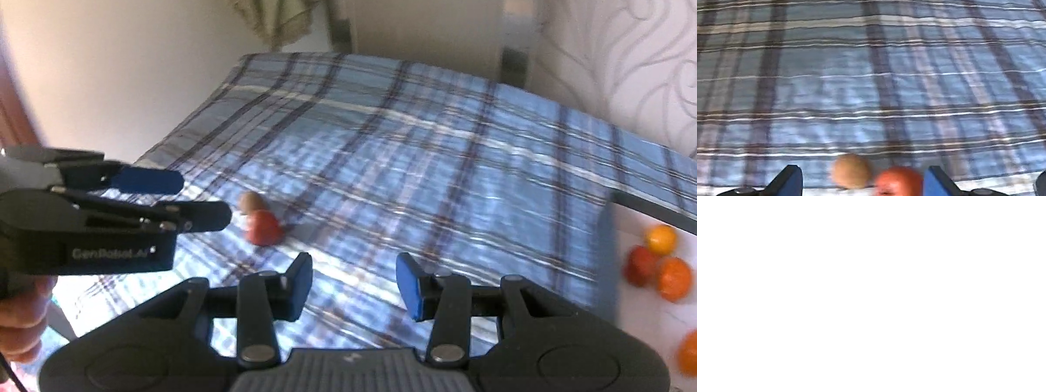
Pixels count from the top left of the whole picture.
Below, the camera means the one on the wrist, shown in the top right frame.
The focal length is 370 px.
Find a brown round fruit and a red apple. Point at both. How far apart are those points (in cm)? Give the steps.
Brown round fruit: at (851, 170), depth ≈ 23.2 cm
Red apple: at (898, 190), depth ≈ 21.5 cm
Gap across the image ≈ 3.0 cm
Depth gap = 23.2 - 21.5 = 1.7 cm
Total distance = sqrt(gap across the image^2 + depth gap^2) = sqrt(3.0^2 + 1.7^2) = 3.4 cm
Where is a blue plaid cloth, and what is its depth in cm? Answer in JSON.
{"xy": [845, 55], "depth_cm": 35.4}
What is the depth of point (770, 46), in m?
0.36
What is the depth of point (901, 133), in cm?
28.0
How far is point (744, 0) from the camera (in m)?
0.42
